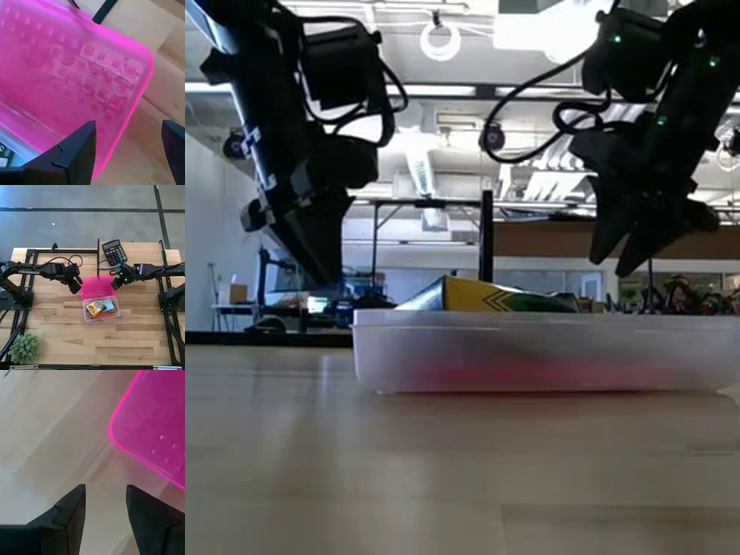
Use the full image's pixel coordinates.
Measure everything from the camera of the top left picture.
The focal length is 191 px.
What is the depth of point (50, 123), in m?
0.21
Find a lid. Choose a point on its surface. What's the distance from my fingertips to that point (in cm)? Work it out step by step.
Where the fingertips would meet: at (132, 128), depth: about 10.9 cm
Lid: at (50, 74), depth: about 22.1 cm
Ahead = object depth - fingertip depth = 22.1 - 10.9 = 11.2 cm
Right of the fingertips: about -8.5 cm
Down from the fingertips: about -4.3 cm
Distance = sqrt(ahead^2 + right^2 + down^2) = sqrt(11.2^2 + (-8.5)^2 + (-4.3)^2) = 14.7 cm
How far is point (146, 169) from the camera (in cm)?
19.1
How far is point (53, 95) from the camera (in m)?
0.22
